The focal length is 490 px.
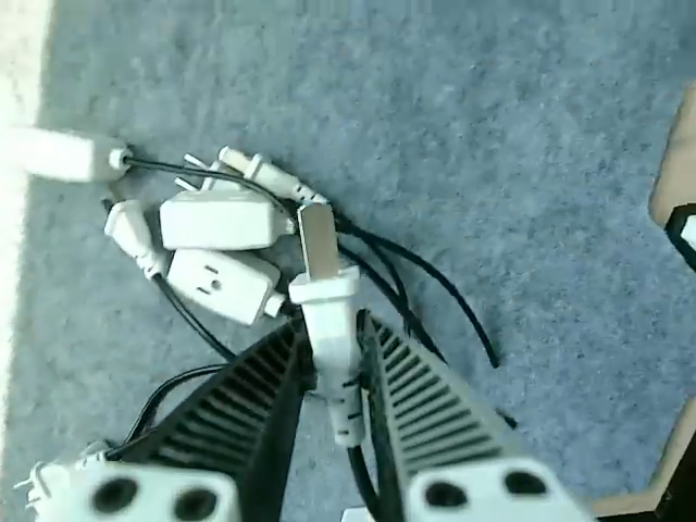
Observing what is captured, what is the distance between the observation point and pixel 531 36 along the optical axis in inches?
8.50

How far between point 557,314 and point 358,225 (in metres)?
0.103

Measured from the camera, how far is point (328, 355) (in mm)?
123

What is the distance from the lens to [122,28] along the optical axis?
9.95 inches

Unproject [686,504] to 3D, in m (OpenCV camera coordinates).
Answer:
(0.162, 0.115, 0.233)

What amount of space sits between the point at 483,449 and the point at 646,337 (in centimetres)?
18.1

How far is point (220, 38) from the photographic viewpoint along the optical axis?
0.798 ft

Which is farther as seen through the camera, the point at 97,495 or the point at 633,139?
the point at 633,139

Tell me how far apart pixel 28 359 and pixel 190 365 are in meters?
0.109

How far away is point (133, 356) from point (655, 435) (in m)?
0.275

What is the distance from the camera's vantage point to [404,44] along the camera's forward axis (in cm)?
22.6

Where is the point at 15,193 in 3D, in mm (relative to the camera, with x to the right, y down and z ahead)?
(-192, -41, 284)

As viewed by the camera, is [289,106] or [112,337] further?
[112,337]

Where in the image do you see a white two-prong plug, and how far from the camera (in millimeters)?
[326, 310], 121 millimeters

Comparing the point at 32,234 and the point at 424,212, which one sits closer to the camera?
the point at 424,212

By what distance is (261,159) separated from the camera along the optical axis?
0.779 ft

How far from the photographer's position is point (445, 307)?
0.242 meters

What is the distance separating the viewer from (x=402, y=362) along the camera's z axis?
0.108 m
